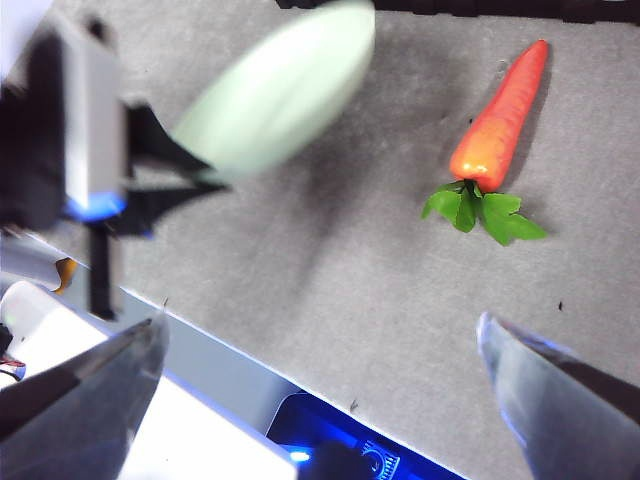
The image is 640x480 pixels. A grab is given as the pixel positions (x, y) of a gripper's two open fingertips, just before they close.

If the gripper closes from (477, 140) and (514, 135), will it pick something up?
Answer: No

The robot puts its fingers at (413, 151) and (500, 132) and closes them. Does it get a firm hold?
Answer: No

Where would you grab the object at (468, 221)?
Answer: [[453, 141], [540, 134]]

